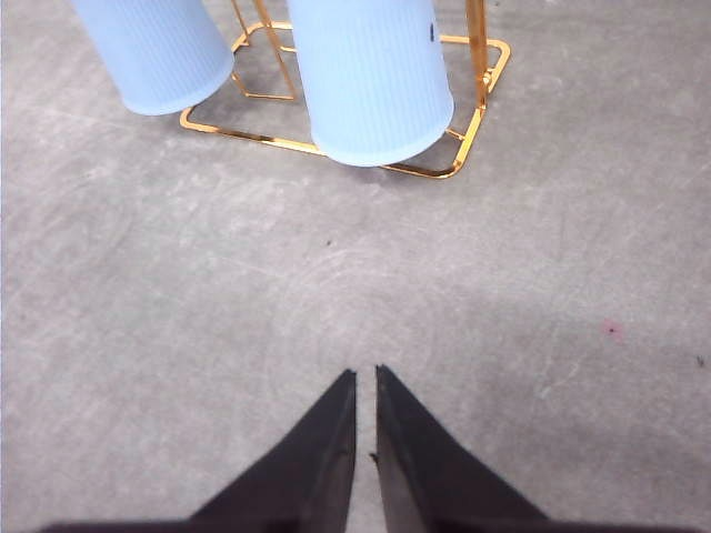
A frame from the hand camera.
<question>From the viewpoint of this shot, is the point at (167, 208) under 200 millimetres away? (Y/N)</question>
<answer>N.</answer>
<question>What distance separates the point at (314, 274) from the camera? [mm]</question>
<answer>About 292 millimetres.</answer>
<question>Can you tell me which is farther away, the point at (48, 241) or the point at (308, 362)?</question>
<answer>The point at (48, 241).</answer>
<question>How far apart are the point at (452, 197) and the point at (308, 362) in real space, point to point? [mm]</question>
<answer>Approximately 128 millimetres.</answer>
